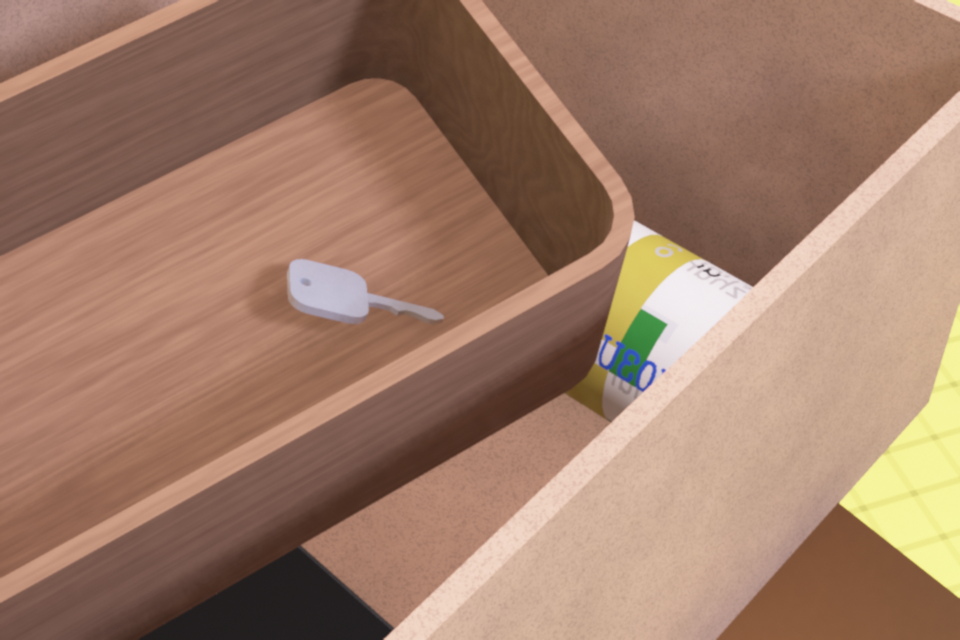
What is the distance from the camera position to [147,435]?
54.7 cm

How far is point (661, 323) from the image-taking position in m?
0.615

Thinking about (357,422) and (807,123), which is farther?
(807,123)

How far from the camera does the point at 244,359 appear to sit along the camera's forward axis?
22.10 inches

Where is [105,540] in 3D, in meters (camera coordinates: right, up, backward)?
(-0.094, -0.055, -0.451)

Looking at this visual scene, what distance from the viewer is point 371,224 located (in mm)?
586

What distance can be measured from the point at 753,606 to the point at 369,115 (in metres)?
0.212

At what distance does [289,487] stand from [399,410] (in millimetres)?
37

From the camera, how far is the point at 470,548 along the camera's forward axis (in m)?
0.626

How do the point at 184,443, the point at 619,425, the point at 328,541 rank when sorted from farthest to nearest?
the point at 328,541 > the point at 184,443 > the point at 619,425

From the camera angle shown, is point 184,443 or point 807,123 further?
point 807,123

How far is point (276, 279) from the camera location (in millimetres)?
575

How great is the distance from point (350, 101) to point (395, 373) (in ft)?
0.520

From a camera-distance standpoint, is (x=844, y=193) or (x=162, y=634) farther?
(x=844, y=193)

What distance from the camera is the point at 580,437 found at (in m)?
0.662

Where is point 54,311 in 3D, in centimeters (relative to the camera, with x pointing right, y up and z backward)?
(-13.4, 0.3, -56.5)

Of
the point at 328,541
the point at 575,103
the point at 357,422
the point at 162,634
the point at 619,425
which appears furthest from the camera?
the point at 575,103

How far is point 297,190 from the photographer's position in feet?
1.937

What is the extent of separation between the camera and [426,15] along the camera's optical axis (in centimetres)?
56.5

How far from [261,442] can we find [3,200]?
0.139m

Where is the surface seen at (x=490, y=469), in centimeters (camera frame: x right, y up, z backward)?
(0.4, -5.4, -65.1)

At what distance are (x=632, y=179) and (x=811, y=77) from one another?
0.110 m

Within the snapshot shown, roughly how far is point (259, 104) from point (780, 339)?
0.640 ft
